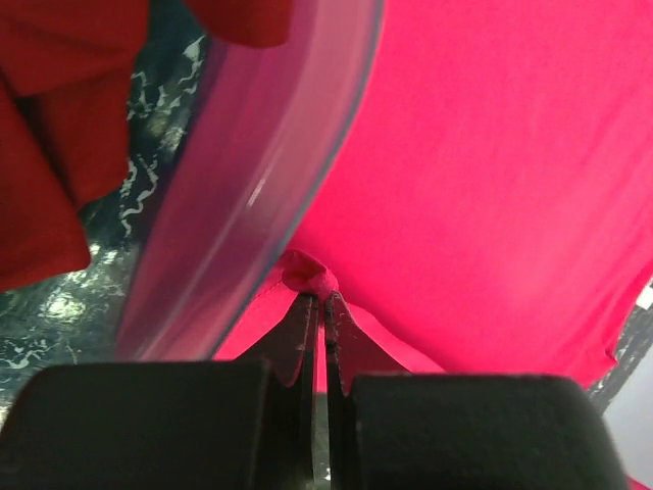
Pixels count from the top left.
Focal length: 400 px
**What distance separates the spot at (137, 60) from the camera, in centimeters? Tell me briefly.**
Seen from the camera, the spot at (137, 60) lies at a depth of 14.1 cm.

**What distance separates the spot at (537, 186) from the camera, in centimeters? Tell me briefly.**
Seen from the camera, the spot at (537, 186) lies at a depth of 30.6 cm.

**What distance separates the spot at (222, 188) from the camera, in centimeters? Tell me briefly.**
Seen from the camera, the spot at (222, 188) lies at a depth of 16.1 cm.

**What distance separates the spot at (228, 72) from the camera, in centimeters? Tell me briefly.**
Seen from the camera, the spot at (228, 72) lies at a depth of 15.6 cm.

